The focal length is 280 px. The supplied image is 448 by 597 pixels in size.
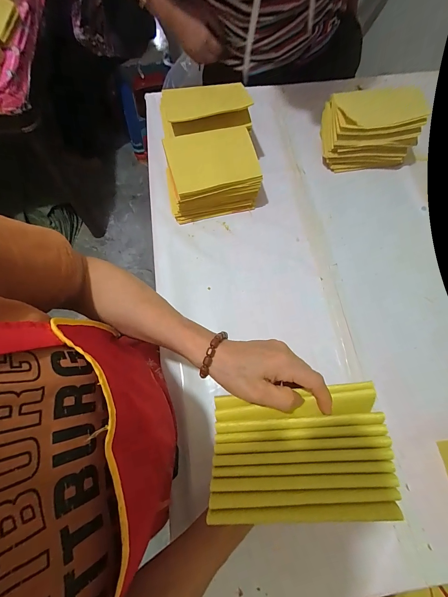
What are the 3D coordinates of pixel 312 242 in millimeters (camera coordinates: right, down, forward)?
(173, -110, 540)

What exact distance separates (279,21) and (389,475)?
2.864ft

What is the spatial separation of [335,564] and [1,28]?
159.2 centimetres

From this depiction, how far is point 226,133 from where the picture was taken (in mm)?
525

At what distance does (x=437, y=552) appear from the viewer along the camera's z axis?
1.218ft

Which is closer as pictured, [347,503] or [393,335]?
[347,503]

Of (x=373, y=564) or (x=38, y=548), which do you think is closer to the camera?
(x=38, y=548)

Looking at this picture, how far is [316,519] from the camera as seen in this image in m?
0.231

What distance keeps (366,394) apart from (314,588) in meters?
0.289

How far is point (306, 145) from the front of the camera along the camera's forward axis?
647 millimetres

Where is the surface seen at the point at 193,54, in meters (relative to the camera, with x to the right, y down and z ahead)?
(-0.078, -0.637, 0.720)

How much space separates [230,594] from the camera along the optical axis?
0.354m

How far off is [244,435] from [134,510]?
0.111 m

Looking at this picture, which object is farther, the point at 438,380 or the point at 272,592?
the point at 438,380

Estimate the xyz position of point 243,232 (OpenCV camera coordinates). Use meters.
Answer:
(0.039, -0.132, 0.551)

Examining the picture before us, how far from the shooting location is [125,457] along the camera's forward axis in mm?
205

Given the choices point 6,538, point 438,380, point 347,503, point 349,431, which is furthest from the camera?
point 438,380

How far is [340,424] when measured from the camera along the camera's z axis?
0.263m

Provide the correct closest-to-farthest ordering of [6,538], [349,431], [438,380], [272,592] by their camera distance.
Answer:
[6,538] → [349,431] → [272,592] → [438,380]

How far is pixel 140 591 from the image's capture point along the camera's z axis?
27.7 centimetres

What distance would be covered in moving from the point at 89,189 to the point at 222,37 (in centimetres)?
128.6

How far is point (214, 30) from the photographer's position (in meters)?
0.681

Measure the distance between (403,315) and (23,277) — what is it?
563 millimetres
